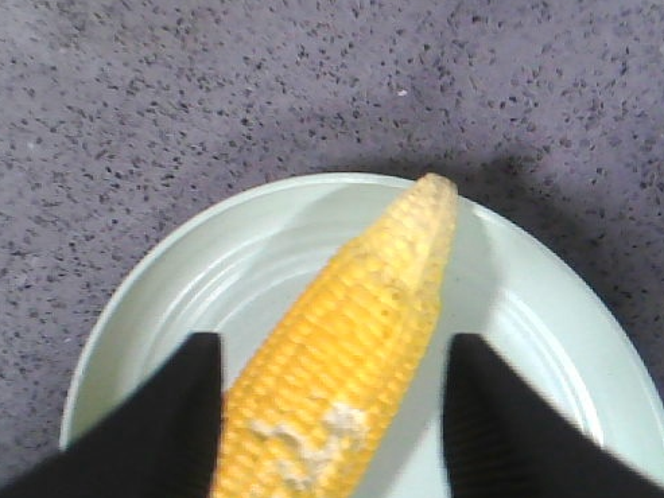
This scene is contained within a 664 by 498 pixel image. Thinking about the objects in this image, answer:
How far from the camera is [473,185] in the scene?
221mm

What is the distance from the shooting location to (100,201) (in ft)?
0.835

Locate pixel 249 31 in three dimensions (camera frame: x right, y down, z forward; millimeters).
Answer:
(-30, -80, 243)

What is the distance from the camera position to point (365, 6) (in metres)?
0.232

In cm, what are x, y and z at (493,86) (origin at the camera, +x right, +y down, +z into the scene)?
(5.3, -5.4, 22.0)

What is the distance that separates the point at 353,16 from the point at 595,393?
14.6 cm

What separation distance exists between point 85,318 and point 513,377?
0.636 feet

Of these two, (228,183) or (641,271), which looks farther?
(228,183)

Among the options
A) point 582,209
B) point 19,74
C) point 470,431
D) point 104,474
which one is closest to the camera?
point 104,474

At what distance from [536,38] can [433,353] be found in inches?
4.25

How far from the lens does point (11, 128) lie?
0.266 m

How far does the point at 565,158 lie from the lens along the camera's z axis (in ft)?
0.698

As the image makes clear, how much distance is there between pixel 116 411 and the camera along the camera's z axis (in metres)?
0.091

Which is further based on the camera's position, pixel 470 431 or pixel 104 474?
pixel 470 431

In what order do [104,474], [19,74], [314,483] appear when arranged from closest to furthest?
1. [104,474]
2. [314,483]
3. [19,74]

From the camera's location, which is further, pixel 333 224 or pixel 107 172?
pixel 107 172

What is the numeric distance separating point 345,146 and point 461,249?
5.8 cm

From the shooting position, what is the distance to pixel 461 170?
0.727 feet

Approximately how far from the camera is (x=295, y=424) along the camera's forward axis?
18.8 centimetres

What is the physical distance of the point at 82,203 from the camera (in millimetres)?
256

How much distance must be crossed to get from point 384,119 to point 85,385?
0.135 metres

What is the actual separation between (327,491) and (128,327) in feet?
0.290

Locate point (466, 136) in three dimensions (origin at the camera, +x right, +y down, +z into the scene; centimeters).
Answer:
(4.5, -3.7, 22.1)
